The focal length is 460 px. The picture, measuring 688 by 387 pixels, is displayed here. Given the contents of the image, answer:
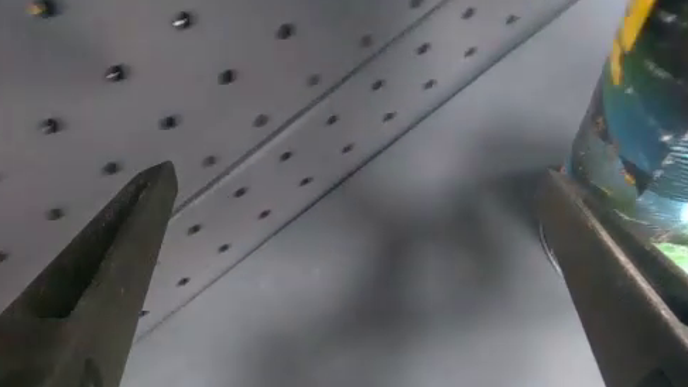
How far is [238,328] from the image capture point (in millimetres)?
218

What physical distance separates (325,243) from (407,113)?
2.97 inches

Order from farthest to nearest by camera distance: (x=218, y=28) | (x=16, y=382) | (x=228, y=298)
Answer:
(x=228, y=298), (x=218, y=28), (x=16, y=382)

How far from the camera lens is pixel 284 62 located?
169 millimetres

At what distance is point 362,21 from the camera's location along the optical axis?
177 mm

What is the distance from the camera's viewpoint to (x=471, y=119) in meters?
0.236

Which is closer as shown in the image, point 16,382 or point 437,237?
point 16,382

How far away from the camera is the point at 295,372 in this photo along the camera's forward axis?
0.201 m

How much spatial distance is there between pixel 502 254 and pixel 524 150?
0.172 feet

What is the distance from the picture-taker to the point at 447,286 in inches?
7.97

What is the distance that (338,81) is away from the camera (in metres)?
0.191

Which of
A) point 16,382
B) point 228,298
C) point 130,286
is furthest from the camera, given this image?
point 228,298

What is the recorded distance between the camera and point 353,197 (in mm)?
234

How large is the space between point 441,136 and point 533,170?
0.046 meters

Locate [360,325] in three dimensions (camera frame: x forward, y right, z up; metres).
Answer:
(0.204, 0.007, -0.058)

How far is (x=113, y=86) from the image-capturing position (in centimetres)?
13.9

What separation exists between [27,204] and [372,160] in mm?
153

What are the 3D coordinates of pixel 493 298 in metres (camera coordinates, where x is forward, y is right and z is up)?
(0.195, 0.062, -0.044)

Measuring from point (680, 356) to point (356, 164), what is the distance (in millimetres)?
171

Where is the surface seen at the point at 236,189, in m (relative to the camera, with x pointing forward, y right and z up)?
(0.200, -0.047, 0.002)

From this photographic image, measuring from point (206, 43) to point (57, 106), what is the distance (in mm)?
49

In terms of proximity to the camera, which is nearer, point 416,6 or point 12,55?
point 12,55

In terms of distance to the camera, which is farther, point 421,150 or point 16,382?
point 421,150
